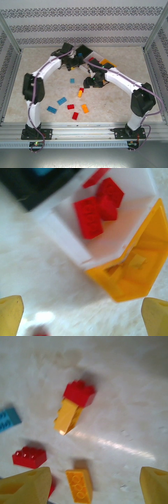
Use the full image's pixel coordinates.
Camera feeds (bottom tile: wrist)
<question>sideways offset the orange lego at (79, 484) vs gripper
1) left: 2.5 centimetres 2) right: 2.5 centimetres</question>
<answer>1</answer>
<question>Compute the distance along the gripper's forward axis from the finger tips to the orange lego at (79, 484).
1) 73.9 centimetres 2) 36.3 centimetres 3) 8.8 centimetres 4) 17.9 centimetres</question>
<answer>3</answer>
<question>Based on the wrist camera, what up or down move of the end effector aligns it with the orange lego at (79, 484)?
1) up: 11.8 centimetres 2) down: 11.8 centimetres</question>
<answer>2</answer>
